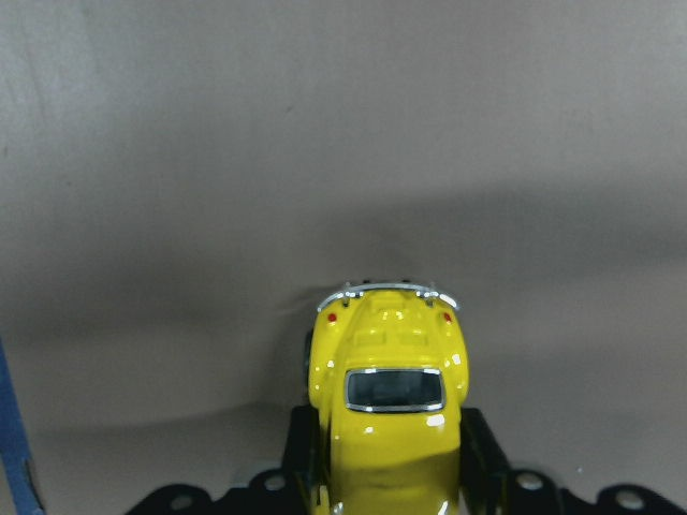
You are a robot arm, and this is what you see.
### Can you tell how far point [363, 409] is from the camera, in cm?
It's about 12.8 cm away.

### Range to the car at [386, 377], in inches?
I'd estimate 5.1 in.

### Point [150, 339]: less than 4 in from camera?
no

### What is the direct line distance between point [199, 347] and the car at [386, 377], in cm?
6.8 cm

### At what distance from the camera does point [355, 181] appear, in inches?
Around 6.1 in.

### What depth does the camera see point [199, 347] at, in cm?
It's roughly 16.4 cm from the lens.

